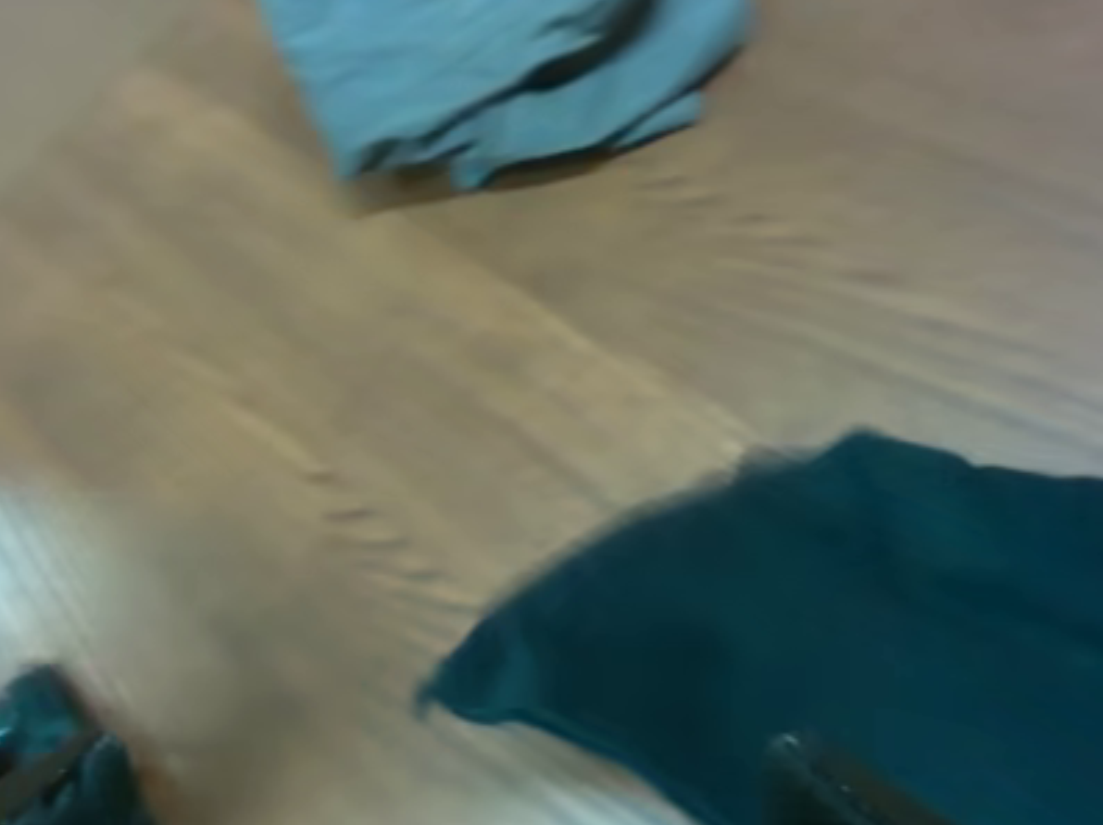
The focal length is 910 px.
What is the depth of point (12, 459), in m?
0.656
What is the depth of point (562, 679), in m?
0.449
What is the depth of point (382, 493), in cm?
53.9
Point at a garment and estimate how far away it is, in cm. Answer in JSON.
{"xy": [484, 62], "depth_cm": 53.4}
